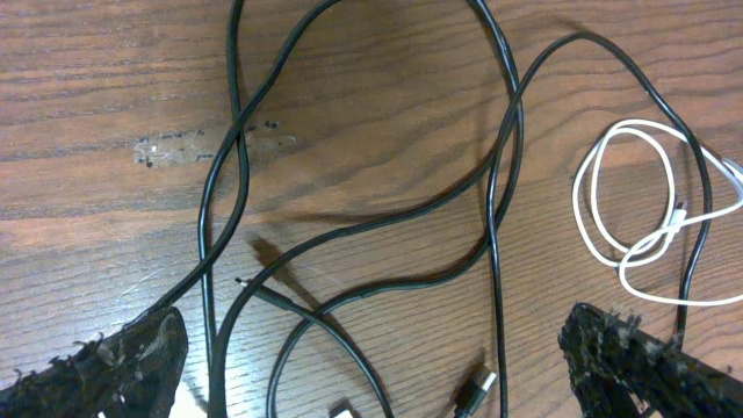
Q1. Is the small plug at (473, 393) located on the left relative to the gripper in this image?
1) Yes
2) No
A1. 2

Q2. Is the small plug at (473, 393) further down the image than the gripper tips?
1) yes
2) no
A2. 1

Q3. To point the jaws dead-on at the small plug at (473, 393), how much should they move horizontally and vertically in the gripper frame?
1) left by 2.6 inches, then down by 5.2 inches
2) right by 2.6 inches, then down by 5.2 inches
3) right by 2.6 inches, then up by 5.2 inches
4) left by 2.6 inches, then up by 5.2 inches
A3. 2

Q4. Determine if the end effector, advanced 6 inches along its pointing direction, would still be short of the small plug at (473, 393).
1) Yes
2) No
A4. 2

